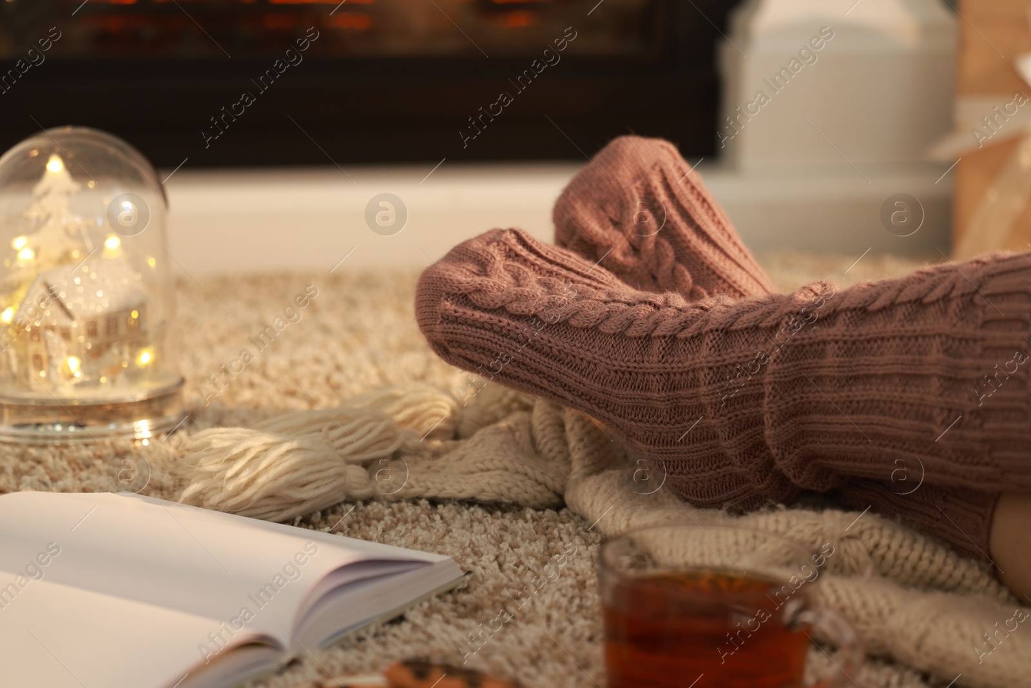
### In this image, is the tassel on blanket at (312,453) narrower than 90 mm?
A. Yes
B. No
A

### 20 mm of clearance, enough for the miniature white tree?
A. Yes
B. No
B

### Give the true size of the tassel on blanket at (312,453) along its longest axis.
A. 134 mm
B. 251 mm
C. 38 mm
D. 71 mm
A

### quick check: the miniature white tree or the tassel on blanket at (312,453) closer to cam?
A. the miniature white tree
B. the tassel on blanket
B

